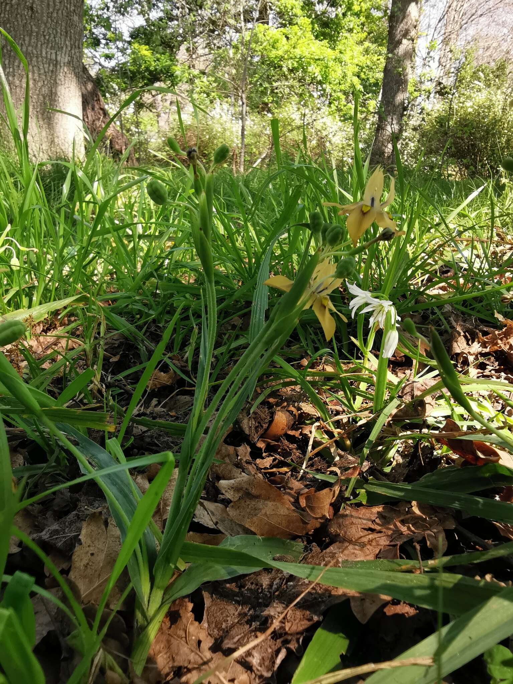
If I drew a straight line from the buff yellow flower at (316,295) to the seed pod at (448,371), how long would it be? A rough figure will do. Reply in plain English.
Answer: My estimate is 3 inches.
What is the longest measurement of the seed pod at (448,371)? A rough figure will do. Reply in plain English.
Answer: Estimated 2 inches.
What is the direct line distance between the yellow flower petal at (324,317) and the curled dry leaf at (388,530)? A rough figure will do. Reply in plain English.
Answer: It comes to 6 inches.
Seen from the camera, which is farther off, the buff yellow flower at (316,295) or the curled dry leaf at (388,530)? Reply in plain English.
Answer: The curled dry leaf.
